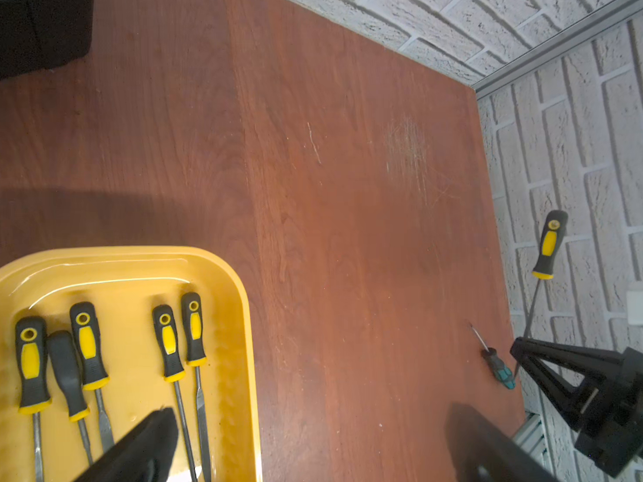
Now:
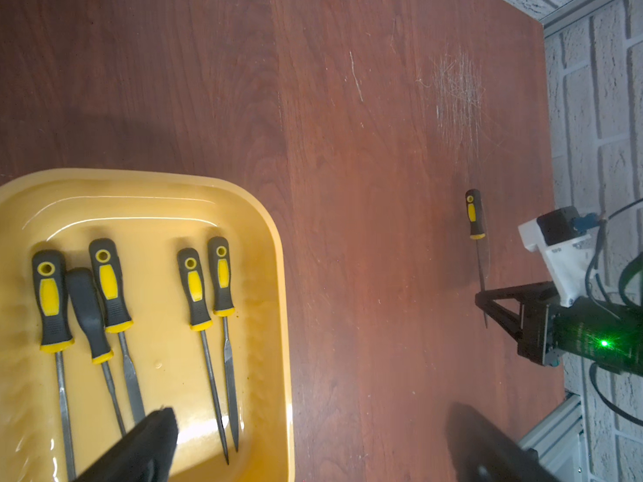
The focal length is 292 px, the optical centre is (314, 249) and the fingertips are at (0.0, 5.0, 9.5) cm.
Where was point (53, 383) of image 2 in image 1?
[29, 443]
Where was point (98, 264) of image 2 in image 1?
[78, 326]
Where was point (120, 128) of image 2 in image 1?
[101, 201]
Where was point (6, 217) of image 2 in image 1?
out of view
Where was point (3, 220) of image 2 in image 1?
out of view
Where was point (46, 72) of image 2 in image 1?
[36, 158]
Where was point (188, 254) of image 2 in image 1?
[162, 311]
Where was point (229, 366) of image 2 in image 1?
[201, 413]
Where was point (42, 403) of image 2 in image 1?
[18, 465]
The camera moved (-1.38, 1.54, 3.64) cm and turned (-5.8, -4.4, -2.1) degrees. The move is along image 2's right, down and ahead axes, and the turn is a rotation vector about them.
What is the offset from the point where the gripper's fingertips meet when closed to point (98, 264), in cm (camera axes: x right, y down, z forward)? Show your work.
In image 1: (78, 326)
Lens distortion: small, but non-square pixels can throw off triangulation
Depth ≈ 19.9 cm
Right of the camera = (x - centre x) × depth / focal length = (98 - 314) × 19.9 / 292 = -14.7 cm
Down from the camera = (y - centre y) × depth / focal length = (264 - 249) × 19.9 / 292 = 1.0 cm
From the fingertips = (right, down, depth) - fingertips = (-14.7, 1.0, 19.9) - (0.0, 5.0, 9.5) = (-14.7, -4.0, 10.4) cm
If I closed now, would that point be between the fingertips? no
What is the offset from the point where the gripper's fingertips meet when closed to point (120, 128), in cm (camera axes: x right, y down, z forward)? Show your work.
In image 1: (101, 201)
Lens distortion: small, but non-square pixels can throw off triangulation
Depth ≈ 22.1 cm
Right of the camera ≈ -14.8 cm
Down from the camera ≈ -8.6 cm
From the fingertips = (right, down, depth) - fingertips = (-14.8, -8.6, 22.1) - (0.0, 5.0, 9.5) = (-14.8, -13.6, 12.6) cm
If I closed now, would that point be between the fingertips? no
